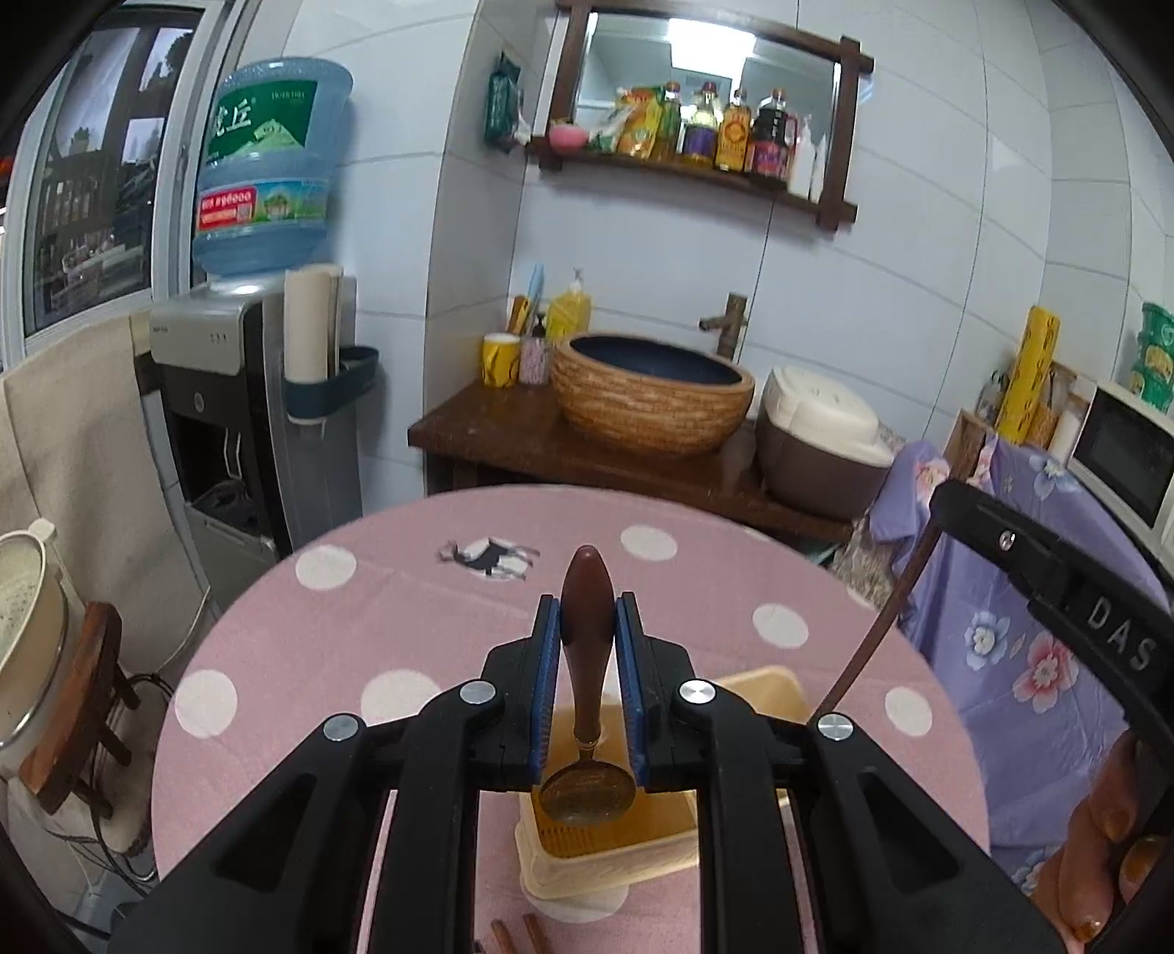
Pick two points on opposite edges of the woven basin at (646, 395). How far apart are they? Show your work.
Real size ≈ 34.0 cm
Edge pixels: (552, 372), (743, 420)
Size in pixels = √((743 - 552)² + (420 - 372)²) = 197 px
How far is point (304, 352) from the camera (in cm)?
53.0
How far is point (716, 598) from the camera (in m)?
0.479
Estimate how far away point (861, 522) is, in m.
0.680
